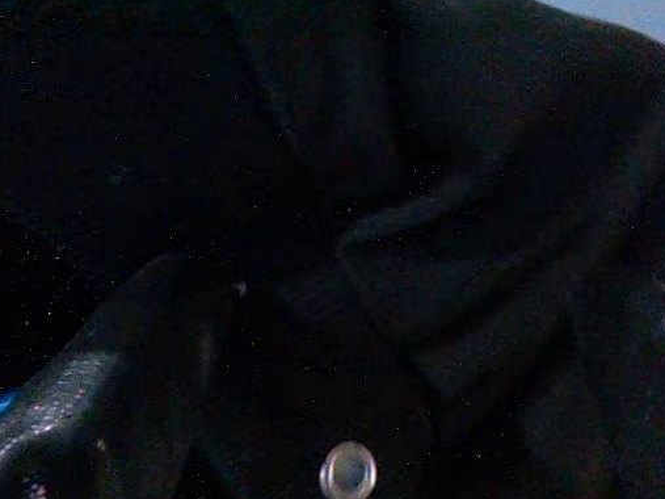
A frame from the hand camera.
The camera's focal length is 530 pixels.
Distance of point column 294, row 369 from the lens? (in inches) 3.8 inches
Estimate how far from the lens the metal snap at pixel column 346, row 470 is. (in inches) 3.8 inches
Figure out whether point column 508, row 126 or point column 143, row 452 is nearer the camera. point column 143, row 452
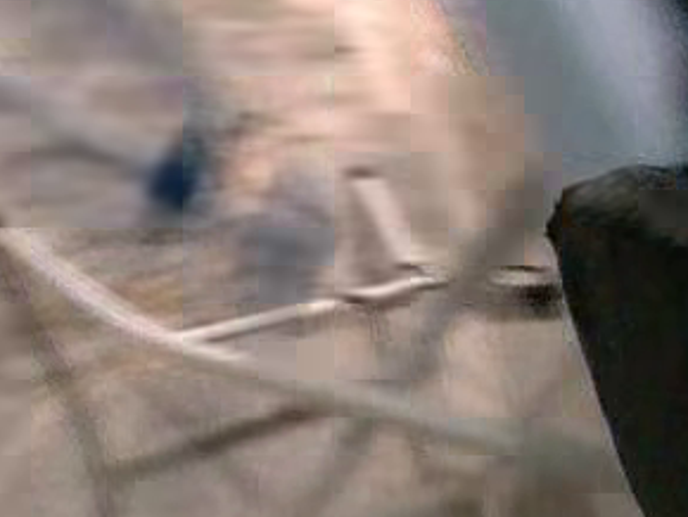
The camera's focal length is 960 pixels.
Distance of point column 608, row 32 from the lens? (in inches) 14.9 inches
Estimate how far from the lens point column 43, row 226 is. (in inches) 39.4 inches
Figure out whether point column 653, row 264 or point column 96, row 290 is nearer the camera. point column 653, row 264
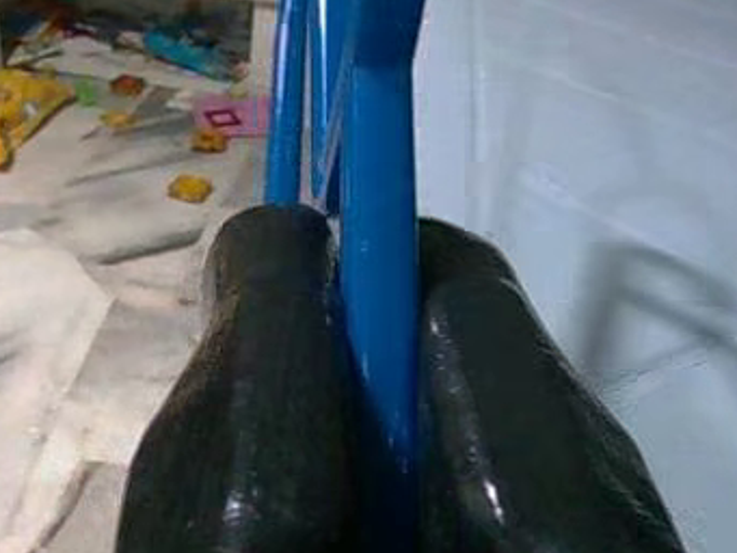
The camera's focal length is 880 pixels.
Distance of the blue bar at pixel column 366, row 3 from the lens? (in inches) 3.3 inches
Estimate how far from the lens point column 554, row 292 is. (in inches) 11.0 inches
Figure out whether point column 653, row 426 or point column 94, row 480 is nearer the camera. point column 653, row 426
